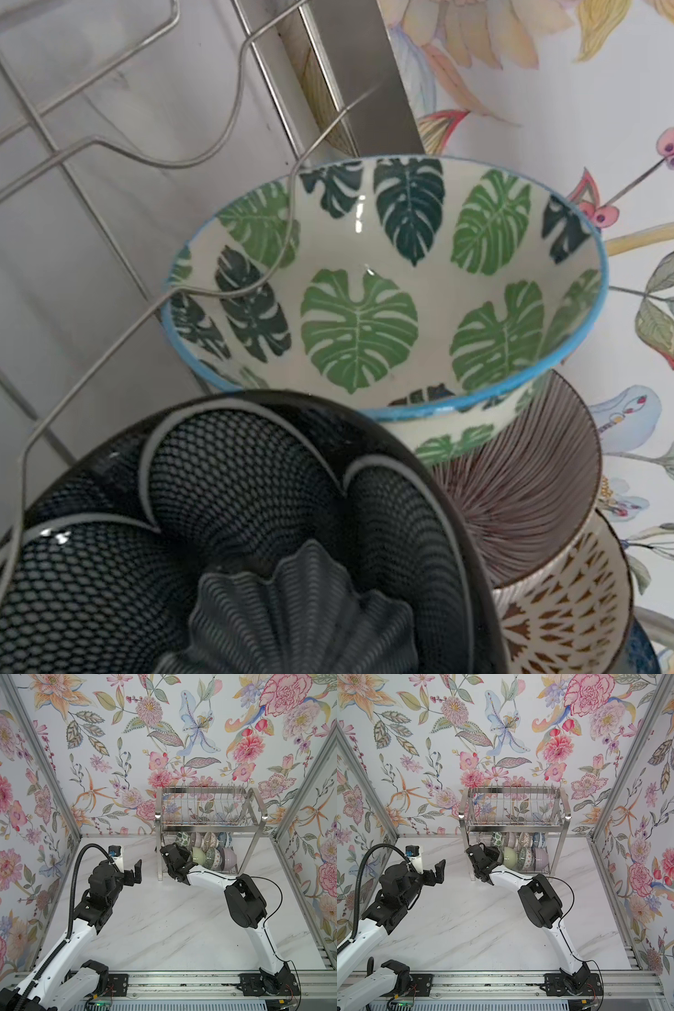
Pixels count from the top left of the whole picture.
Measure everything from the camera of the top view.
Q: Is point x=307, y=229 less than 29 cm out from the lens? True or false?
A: True.
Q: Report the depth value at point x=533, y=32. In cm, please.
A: That's 28.2 cm.
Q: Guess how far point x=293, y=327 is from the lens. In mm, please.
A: About 208 mm.
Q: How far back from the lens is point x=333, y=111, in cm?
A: 27.2 cm or so.
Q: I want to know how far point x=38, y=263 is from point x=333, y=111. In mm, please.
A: About 136 mm apart.
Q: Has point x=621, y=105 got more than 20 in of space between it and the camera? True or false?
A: False.
